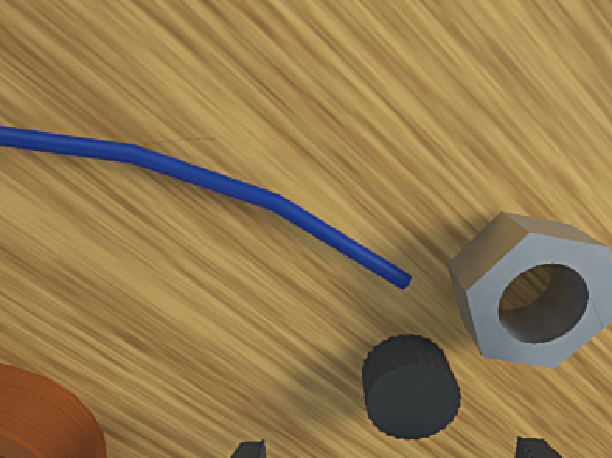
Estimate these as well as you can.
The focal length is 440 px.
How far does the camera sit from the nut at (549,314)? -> 12.8 cm
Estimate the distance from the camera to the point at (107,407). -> 15.7 cm
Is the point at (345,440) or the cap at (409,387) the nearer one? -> the cap at (409,387)
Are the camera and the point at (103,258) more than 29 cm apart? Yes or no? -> no
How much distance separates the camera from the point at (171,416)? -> 15.7 cm
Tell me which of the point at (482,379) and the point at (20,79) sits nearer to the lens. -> the point at (20,79)
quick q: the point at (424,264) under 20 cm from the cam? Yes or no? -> yes
